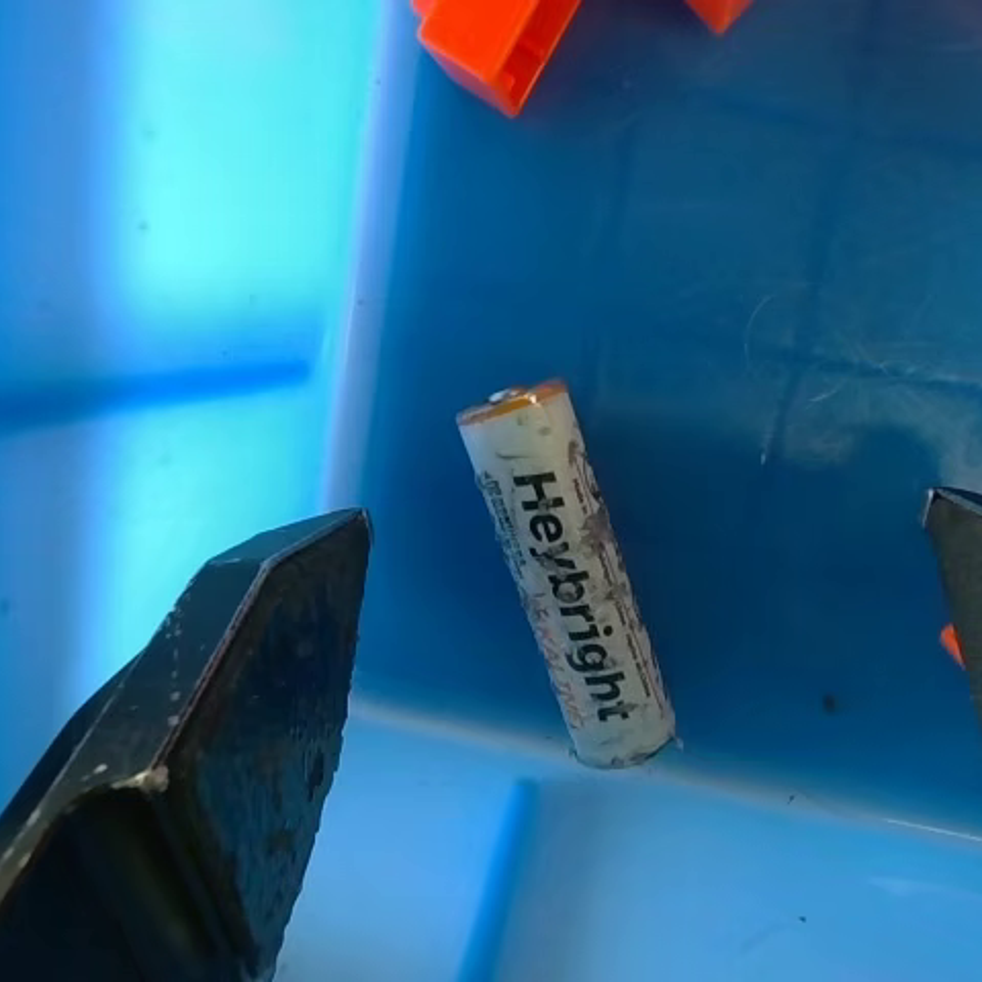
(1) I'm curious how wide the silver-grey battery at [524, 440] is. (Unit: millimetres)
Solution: 14
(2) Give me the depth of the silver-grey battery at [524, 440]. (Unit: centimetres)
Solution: 9.9
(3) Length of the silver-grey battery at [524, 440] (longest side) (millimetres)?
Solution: 51
